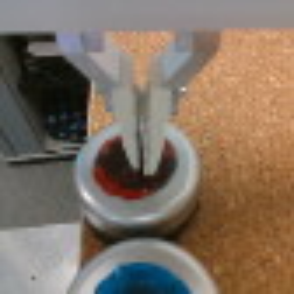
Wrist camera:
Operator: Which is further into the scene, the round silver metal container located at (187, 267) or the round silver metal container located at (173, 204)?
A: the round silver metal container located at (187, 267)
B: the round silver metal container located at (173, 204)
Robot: B
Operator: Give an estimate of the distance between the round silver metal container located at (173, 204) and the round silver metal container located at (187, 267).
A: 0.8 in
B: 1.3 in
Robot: B
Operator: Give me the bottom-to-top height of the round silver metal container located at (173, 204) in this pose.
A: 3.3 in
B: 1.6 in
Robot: B
